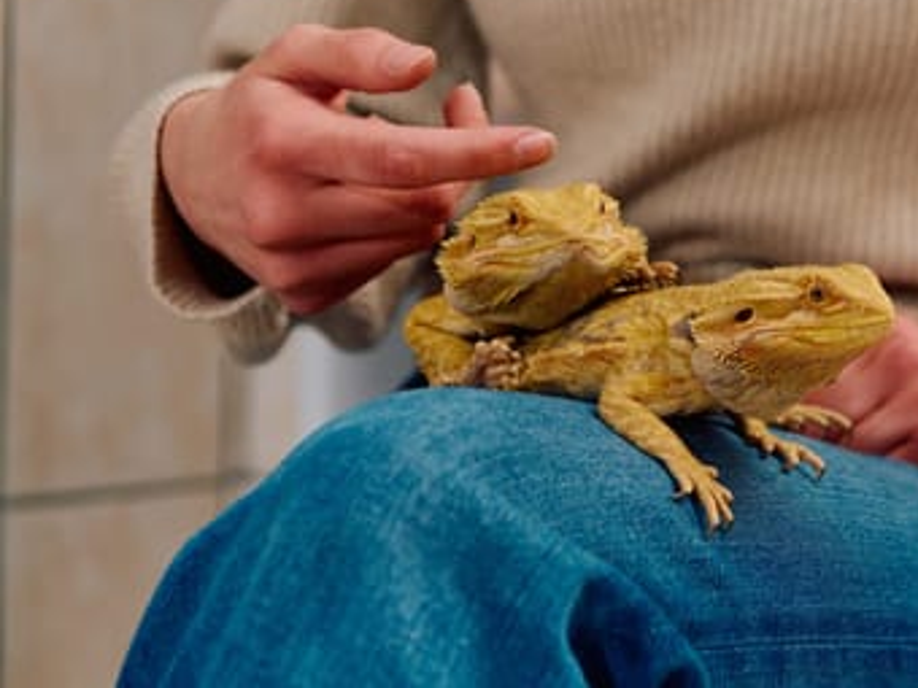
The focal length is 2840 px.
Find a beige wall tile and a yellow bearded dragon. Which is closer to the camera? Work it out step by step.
Beige wall tile: pixel (82, 244), depth ≈ 168.7 cm
Yellow bearded dragon: pixel (703, 362), depth ≈ 84.8 cm
Depths: 84.8 < 168.7
Answer: yellow bearded dragon
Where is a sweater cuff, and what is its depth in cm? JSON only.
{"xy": [171, 236], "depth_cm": 108.0}
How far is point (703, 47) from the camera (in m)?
1.083
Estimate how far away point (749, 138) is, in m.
1.089
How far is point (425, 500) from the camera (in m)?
0.782
